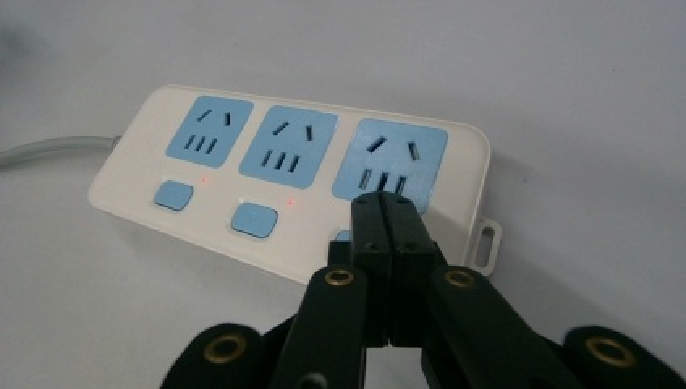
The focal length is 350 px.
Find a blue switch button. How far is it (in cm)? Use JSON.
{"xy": [253, 221], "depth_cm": 12.9}
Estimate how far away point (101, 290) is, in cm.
17.1
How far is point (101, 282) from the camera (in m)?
0.173
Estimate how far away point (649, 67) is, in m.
0.142
